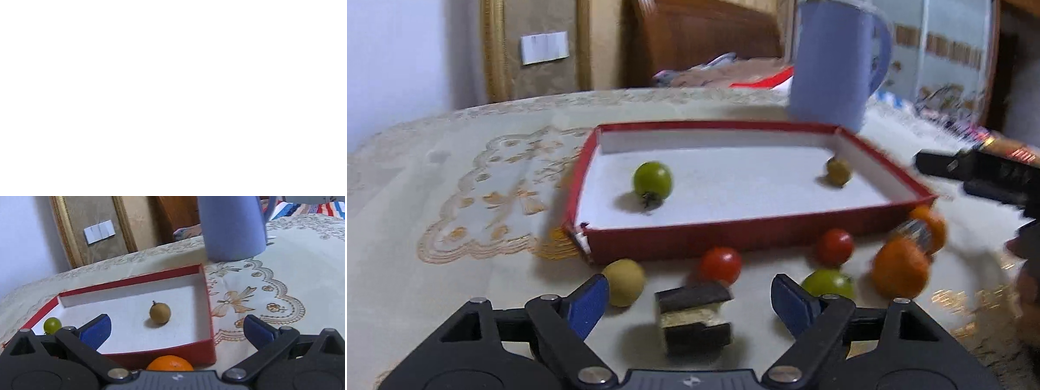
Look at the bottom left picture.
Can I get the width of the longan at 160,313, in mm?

29 mm

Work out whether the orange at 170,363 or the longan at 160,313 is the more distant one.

The longan

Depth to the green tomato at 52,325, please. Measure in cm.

27.9 cm

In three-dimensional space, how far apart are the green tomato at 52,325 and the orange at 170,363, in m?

0.238 m

